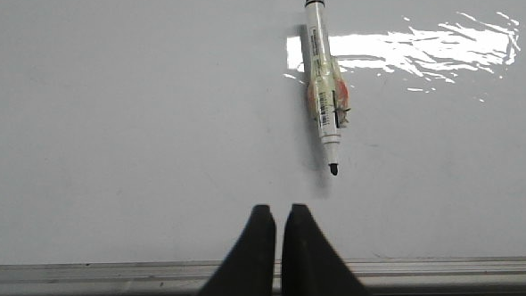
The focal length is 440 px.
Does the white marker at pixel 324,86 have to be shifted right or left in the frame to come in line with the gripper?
left

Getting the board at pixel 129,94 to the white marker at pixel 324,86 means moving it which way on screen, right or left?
right

